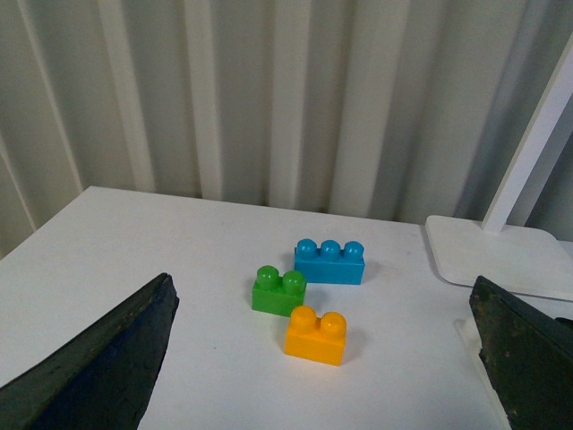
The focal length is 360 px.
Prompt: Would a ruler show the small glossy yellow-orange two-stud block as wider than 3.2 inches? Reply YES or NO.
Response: NO

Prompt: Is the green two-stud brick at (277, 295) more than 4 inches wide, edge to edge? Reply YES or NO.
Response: NO

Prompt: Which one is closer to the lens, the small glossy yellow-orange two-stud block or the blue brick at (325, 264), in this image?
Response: Measured from the camera, the closer of the small glossy yellow-orange two-stud block and the blue brick at (325, 264) is the small glossy yellow-orange two-stud block.

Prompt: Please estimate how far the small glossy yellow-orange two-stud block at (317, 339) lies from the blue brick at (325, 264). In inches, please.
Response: The straight-line distance between the small glossy yellow-orange two-stud block at (317, 339) and the blue brick at (325, 264) is 5.0 inches.

